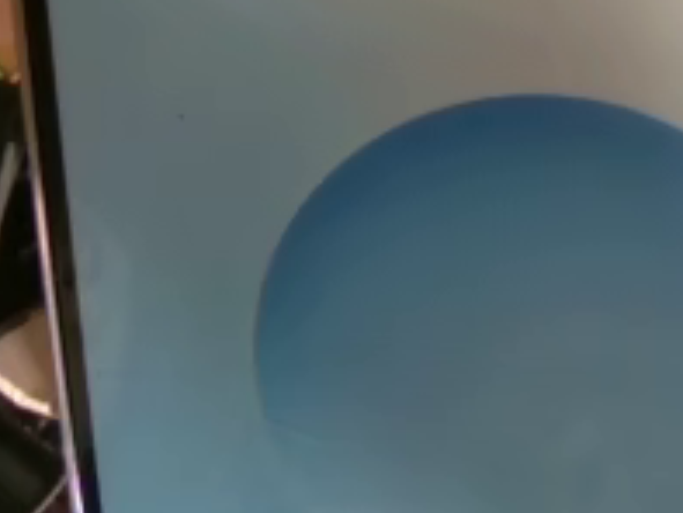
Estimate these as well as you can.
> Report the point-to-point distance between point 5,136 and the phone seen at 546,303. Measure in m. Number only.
0.316
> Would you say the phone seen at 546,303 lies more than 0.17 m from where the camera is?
no
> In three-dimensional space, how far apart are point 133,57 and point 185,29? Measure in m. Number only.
0.004
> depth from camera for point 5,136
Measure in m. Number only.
0.368
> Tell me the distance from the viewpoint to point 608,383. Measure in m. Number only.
0.077
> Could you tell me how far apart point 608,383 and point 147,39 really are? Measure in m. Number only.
0.038
